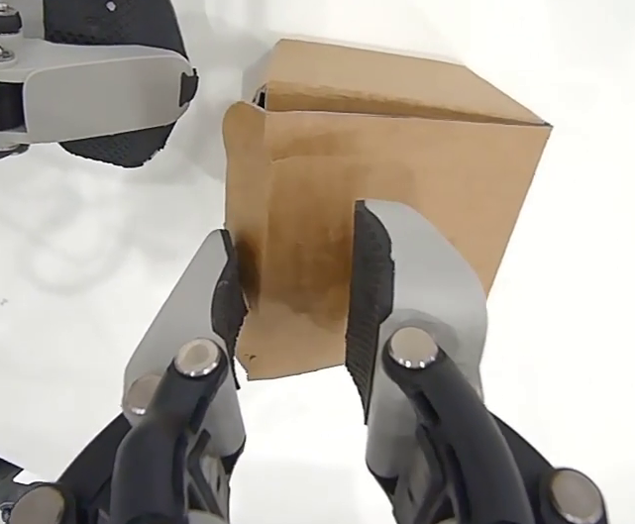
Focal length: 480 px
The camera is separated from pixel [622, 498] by 15 inches.
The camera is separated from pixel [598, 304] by 11 inches.
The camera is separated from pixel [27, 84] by 4 inches.
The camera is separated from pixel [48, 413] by 12 inches.
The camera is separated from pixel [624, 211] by 9 inches.
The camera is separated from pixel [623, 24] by 7 inches.
